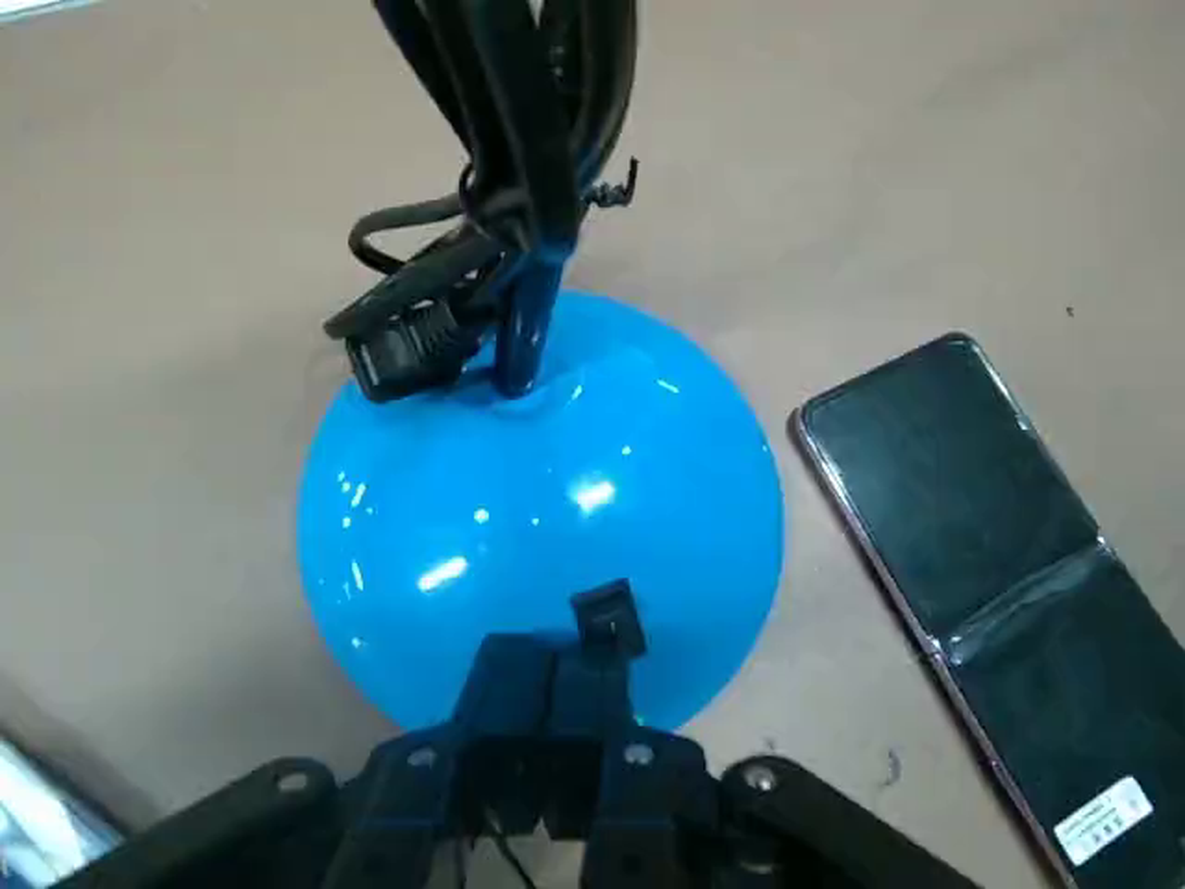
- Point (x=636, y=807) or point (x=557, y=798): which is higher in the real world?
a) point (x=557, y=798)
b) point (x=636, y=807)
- b)
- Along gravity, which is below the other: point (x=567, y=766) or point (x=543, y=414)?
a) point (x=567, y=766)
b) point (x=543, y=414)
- b)
